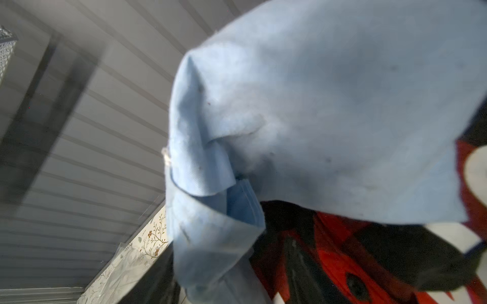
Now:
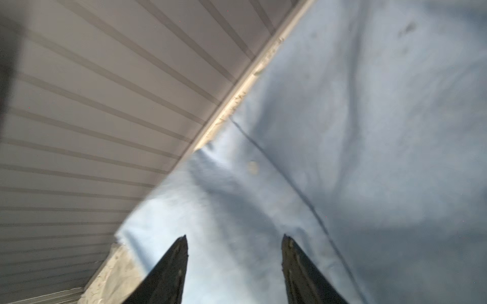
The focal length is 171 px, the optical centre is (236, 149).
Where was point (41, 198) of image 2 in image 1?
[74, 188]
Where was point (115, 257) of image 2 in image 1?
[120, 256]
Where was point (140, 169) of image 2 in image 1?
[155, 174]
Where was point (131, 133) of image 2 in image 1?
[154, 141]
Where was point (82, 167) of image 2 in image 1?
[111, 165]
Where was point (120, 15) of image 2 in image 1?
[160, 54]
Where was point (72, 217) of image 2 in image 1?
[92, 210]
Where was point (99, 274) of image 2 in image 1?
[103, 273]
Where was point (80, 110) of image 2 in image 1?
[120, 119]
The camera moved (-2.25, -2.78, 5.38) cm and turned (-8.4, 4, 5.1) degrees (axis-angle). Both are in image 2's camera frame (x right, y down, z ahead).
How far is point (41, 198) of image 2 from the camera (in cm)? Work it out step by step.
Same point in image 1: (74, 188)
Lens distortion: small
With the camera's turn undone = (74, 188) rotated by (8.4, -4, -5.1) degrees = (58, 179)
Parallax in y = 179 − 198 = -19 px
Pixels from centre = 179 − 149 = 30 px
Depth = (focal length × move down − pixels from centre × move ahead) ÷ parallax = (171 × (-2.78) − 30 × 5.38) ÷ (-19) = (-475.38 − 161.4) ÷ (-19) = -636.78 ÷ (-19) = 33.5 cm
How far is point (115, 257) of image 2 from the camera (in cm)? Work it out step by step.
Same point in image 1: (120, 256)
Lens distortion: small, but non-square pixels can throw off triangulation
Depth ≈ 49.5 cm
